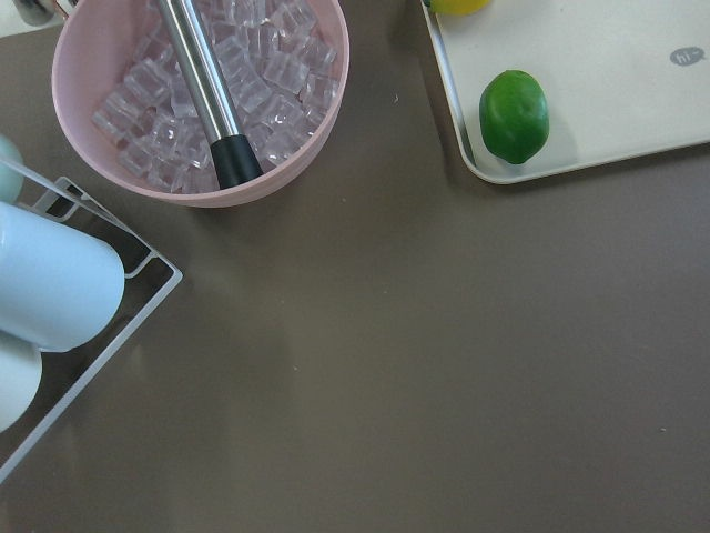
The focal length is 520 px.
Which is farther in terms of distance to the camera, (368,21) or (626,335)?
(368,21)

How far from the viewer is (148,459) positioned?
379 mm

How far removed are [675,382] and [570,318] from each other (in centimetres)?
8.5

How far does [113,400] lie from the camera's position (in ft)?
1.275

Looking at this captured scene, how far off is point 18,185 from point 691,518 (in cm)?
50.1

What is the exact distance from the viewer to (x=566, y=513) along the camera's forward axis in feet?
1.175

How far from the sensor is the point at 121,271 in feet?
1.049

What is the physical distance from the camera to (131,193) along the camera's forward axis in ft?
1.385

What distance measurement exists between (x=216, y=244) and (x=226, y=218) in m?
0.023

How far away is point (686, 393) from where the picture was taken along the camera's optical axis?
370 mm

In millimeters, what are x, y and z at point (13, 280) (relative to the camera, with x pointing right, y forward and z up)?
(-172, 258, -5)

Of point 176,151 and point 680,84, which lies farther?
point 680,84

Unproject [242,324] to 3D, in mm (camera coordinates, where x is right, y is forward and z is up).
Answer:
(-87, 396, -42)

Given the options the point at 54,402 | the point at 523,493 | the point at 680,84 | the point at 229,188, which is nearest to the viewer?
the point at 229,188

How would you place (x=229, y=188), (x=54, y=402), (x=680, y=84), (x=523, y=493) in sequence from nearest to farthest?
(x=229, y=188) < (x=523, y=493) < (x=54, y=402) < (x=680, y=84)

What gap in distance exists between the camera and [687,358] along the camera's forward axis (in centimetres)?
37.5

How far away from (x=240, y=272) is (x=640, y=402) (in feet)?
1.023

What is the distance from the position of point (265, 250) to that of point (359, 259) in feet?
0.245

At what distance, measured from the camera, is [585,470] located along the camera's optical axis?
363mm

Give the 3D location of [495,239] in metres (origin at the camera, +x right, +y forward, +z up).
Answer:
(0.108, 0.400, 0.023)

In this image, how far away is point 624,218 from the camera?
39.8cm

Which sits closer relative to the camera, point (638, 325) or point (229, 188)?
point (229, 188)

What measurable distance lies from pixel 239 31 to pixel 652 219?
0.341 m
